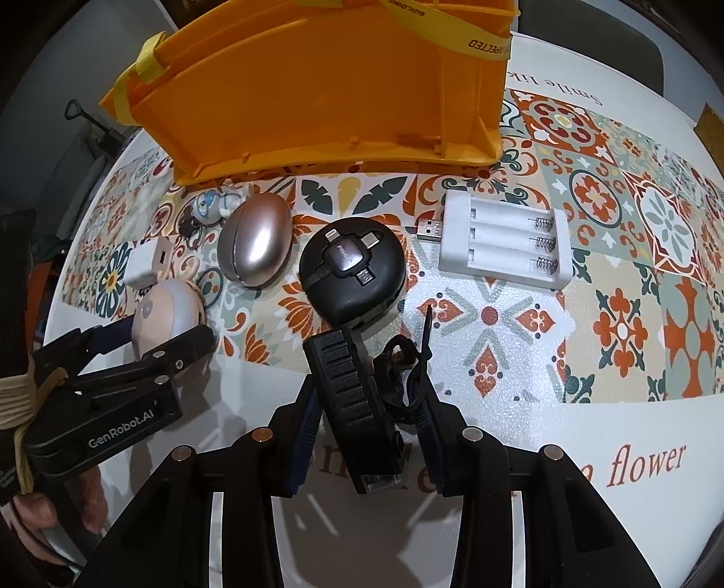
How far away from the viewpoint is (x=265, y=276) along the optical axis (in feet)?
0.497

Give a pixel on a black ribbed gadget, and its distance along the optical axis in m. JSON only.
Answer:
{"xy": [357, 402], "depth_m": 0.096}

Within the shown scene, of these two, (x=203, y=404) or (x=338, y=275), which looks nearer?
(x=338, y=275)

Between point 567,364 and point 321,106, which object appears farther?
point 321,106

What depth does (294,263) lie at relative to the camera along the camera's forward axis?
0.552ft

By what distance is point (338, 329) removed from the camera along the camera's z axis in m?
0.109

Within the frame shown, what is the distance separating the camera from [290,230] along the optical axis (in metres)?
0.157

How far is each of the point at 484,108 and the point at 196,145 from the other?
0.226m

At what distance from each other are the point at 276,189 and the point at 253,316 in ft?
0.332

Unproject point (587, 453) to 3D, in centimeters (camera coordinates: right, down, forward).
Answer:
(12.1, 7.8, 10.2)

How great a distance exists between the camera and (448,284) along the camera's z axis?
0.477 feet

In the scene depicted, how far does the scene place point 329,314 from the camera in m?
0.130

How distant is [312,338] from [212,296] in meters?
0.110

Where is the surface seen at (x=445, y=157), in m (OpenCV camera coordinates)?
(0.049, -0.097, 0.151)

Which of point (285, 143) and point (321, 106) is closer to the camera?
point (321, 106)

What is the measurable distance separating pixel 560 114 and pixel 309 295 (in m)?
0.289

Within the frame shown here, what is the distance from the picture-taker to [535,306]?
0.132 meters

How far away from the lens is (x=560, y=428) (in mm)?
111
